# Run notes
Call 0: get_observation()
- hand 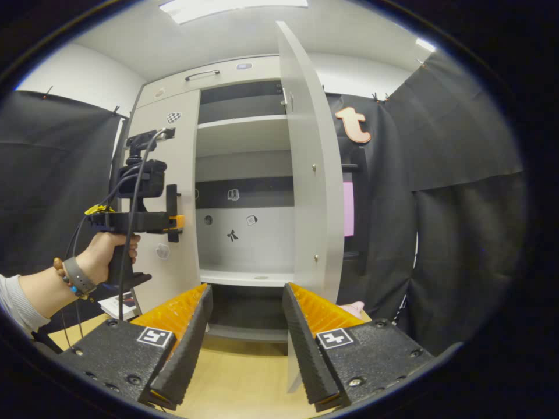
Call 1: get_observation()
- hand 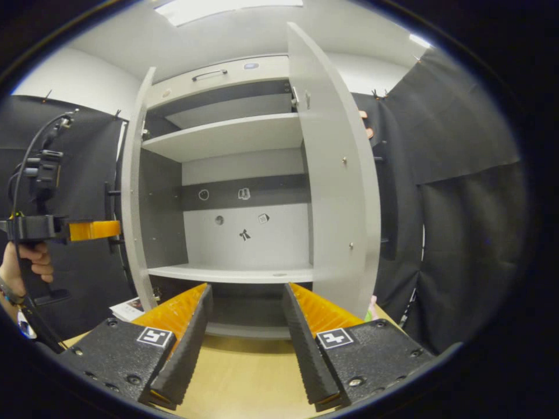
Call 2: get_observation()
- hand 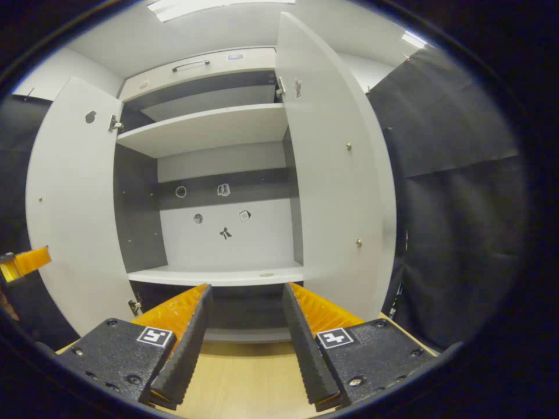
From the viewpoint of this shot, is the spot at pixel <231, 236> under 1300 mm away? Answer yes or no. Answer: yes
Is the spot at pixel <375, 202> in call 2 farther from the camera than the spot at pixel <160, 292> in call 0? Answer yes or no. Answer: no
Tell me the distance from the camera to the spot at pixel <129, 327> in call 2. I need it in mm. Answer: about 50 mm
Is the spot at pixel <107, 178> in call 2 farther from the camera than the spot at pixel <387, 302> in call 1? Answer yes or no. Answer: no
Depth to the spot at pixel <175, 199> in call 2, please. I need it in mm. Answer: about 598 mm
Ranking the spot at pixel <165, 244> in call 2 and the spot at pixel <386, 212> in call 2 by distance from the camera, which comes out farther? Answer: the spot at pixel <165, 244> in call 2
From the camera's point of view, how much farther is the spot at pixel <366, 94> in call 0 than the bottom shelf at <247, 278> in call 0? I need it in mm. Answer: about 502 mm
